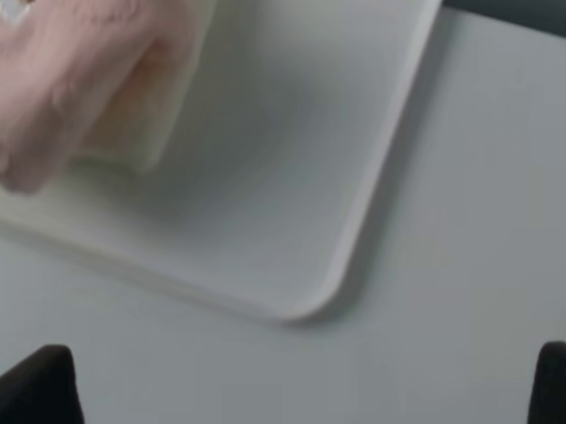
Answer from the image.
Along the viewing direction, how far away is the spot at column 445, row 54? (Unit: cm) Roughly 34.7 cm
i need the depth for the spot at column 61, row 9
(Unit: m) Roughly 0.267 m
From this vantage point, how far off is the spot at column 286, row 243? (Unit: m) Roughly 0.324 m
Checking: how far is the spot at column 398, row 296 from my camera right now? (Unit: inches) Roughly 12.6 in
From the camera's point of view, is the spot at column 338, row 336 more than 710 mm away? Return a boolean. False
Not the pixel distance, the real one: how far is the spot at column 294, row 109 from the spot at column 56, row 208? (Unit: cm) Roughly 14.3 cm
